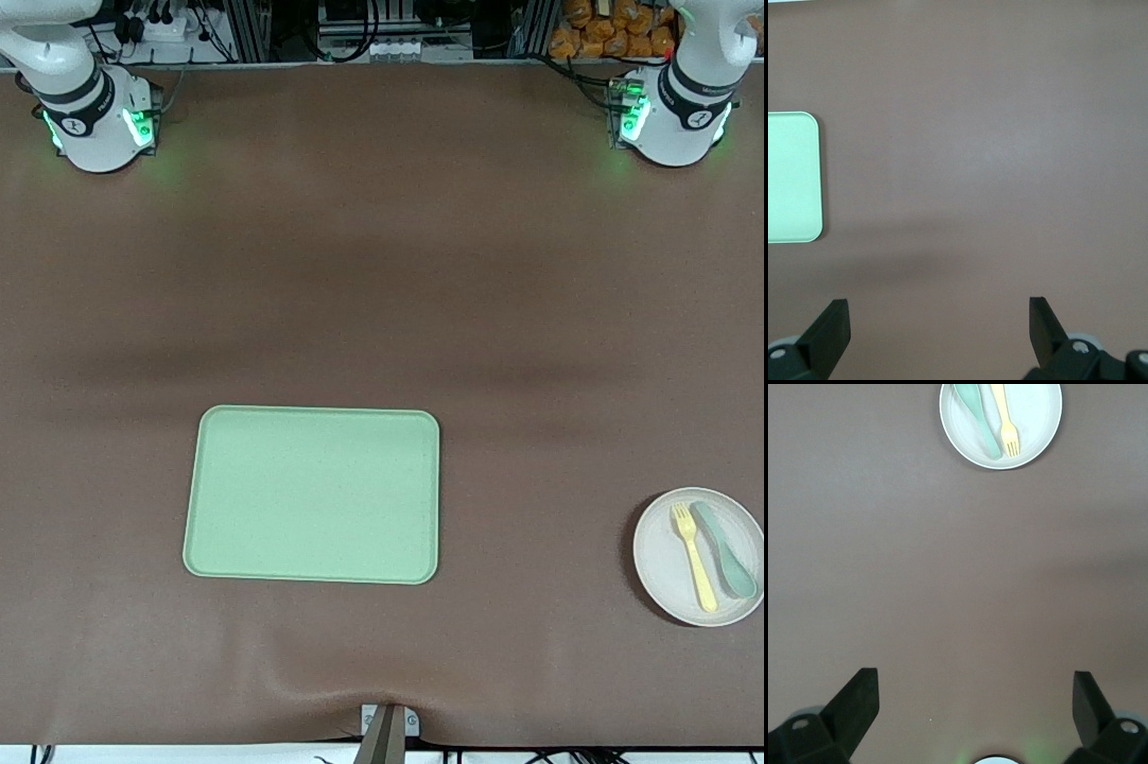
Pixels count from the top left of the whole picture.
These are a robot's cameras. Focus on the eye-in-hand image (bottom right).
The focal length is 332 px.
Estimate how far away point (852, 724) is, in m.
0.124
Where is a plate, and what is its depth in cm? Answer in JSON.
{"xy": [1038, 401], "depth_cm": 55.2}
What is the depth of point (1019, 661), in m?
0.647
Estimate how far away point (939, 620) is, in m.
0.631
